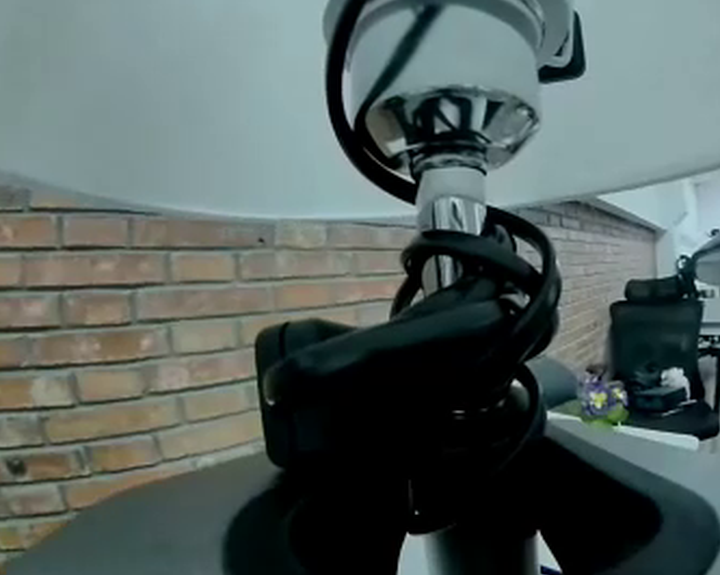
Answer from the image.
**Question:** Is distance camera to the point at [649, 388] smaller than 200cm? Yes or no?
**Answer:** Yes.

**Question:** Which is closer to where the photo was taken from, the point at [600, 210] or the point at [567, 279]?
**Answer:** The point at [567, 279].

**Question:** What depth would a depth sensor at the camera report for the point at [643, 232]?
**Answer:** Roughly 205cm.

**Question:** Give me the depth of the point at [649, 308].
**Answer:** Roughly 129cm.

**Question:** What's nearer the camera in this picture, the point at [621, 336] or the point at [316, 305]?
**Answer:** The point at [316, 305].

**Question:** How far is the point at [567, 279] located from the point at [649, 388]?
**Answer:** Roughly 67cm.

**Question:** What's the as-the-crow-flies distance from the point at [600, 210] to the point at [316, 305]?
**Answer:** Roughly 171cm.

